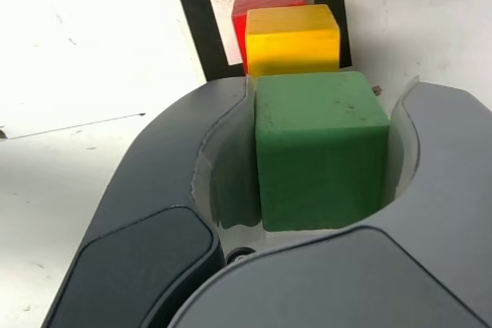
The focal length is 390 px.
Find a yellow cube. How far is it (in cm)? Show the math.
Location: (289, 39)
Edges: (246, 44), (340, 36)
Apparent span = sqrt((340 - 246)**2 + (44 - 36)**2) = 94 px
Real span ~ 4.1 cm
Distance from the camera = focal length * real span / apparent span = 390 * 4.1 / 94 = 17.0 cm
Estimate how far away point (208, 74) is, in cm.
26.5
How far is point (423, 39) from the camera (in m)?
0.250
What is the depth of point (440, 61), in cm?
25.8
